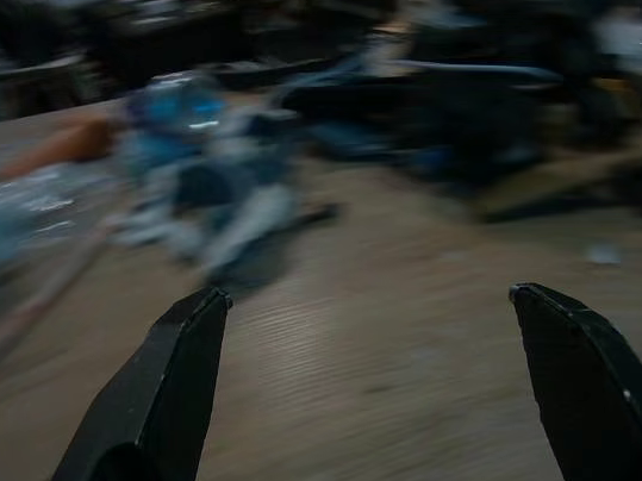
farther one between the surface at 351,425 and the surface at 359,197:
The surface at 359,197
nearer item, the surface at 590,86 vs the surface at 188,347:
The surface at 188,347
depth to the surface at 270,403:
26.1 cm
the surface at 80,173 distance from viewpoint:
48.3 cm
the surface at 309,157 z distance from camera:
47.3 cm
